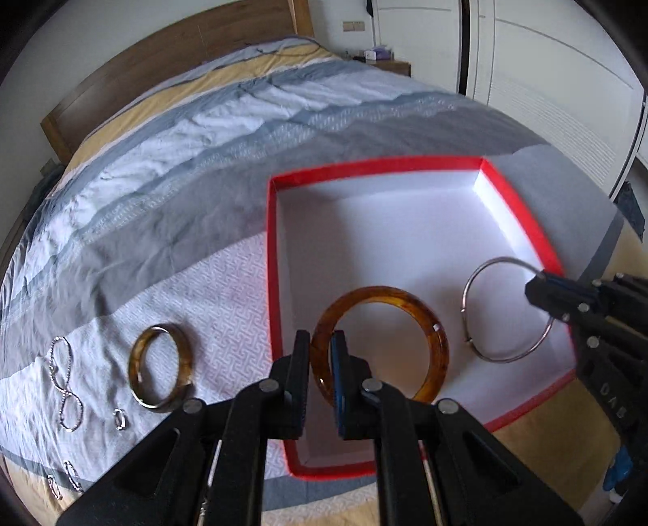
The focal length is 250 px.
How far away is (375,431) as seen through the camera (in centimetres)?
6.3

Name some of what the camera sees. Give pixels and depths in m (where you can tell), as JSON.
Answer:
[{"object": "amber bangle", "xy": [429, 336]}, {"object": "duvet cover", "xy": [169, 169], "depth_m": 0.341}, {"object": "red box", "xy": [276, 259], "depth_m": 0.163}]

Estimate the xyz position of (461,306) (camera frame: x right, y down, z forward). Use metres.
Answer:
(0.099, 0.024, 0.155)

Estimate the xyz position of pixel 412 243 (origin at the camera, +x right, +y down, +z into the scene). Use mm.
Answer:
(73, -23, 186)

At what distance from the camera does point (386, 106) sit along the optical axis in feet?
1.175

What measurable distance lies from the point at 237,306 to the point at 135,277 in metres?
0.140

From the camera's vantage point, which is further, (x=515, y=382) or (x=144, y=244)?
(x=144, y=244)

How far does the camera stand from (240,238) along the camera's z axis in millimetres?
210

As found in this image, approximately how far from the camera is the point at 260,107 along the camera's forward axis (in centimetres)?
42.8

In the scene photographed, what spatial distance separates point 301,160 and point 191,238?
152 millimetres

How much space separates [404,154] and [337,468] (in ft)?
0.944

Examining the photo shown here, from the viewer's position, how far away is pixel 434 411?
2.48 inches

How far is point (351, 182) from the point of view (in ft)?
0.642

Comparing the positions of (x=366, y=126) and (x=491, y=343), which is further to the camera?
(x=366, y=126)

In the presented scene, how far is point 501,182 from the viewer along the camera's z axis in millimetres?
166

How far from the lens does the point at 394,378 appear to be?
13.7 cm

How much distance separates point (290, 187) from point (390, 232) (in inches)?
3.47

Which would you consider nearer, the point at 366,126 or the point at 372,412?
the point at 372,412
